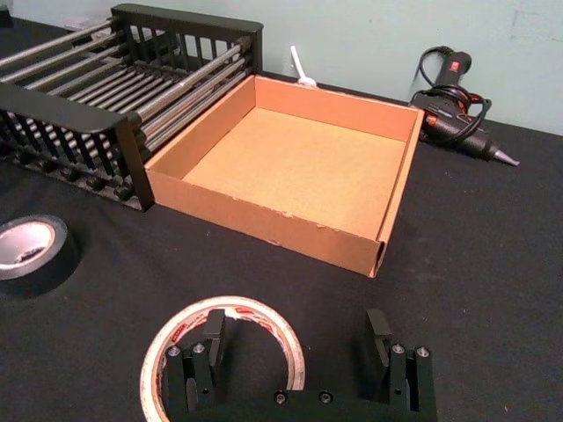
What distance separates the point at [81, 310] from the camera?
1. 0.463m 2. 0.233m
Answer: 2
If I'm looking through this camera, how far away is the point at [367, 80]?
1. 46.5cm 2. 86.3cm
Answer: 1
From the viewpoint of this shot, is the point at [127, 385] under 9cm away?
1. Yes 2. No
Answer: 2
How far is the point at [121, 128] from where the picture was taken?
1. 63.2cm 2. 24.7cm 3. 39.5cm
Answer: 2
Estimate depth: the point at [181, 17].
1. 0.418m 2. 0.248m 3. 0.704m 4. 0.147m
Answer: 1
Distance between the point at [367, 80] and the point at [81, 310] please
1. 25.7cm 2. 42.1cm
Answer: 2
